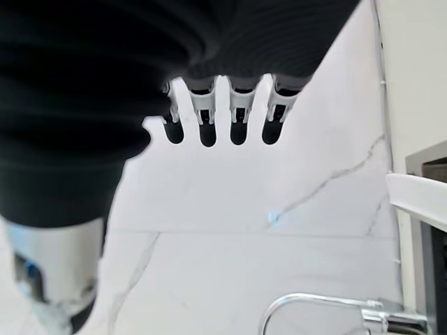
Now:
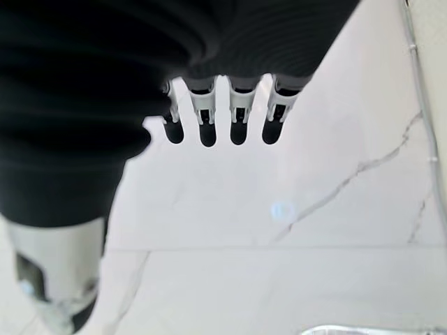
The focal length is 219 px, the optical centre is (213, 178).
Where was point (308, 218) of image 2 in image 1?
[291, 212]
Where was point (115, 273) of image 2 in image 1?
[128, 249]
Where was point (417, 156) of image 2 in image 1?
[377, 169]
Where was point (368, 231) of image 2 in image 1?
[336, 224]
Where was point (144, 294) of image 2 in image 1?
[152, 268]
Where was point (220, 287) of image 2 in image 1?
[217, 264]
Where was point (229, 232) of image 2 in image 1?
[227, 220]
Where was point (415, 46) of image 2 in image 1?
[384, 82]
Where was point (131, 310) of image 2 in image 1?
[140, 281]
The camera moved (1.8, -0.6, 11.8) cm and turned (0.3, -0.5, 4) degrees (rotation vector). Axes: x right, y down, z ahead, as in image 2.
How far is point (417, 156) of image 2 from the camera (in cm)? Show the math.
Match in image 1: (377, 169)
Lens distortion: small
Without the rotation = (377, 169) rotated by (-0.3, 0.5, -4) degrees = (379, 159)
Disparity in x = 379 - 417 = -38 px
Pixels from centre = 379 - 213 = 166 px
Depth = (focal length × move right - pixels from centre × move ahead) / disparity = (219 × 1.8 - 166 × 11.8) / (-38) = (394.2 - 1958.8) / (-38) = -1564.6 / (-38) = 41.2 cm
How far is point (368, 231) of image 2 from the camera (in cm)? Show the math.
Match in image 1: (336, 224)
Lens distortion: small
Without the rotation = (336, 224) rotated by (-0.3, 0.5, -4) degrees = (342, 217)
Disparity in x = 342 - 368 = -26 px
Pixels from centre = 342 - 213 = 129 px
Depth = (focal length × move right - pixels from centre × move ahead) / disparity = (219 × 1.8 - 129 × 11.8) / (-26) = (394.2 - 1522.2) / (-26) = -1128 / (-26) = 43.4 cm
